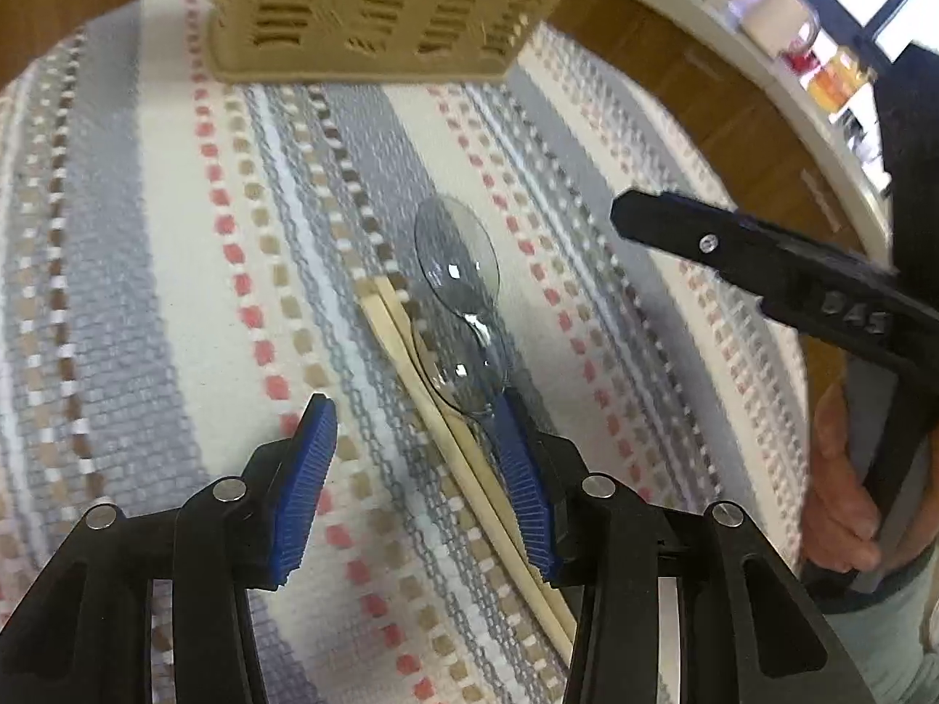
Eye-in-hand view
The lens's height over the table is 14 centimeters.
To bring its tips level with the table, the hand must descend 2 centimeters.
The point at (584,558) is 8 centimeters above the table.
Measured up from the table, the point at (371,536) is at 0 centimeters.
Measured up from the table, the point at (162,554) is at 6 centimeters.
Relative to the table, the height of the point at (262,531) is 6 centimeters.
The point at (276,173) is 0 centimeters above the table.
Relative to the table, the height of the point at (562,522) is 7 centimeters.
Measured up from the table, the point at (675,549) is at 9 centimeters.
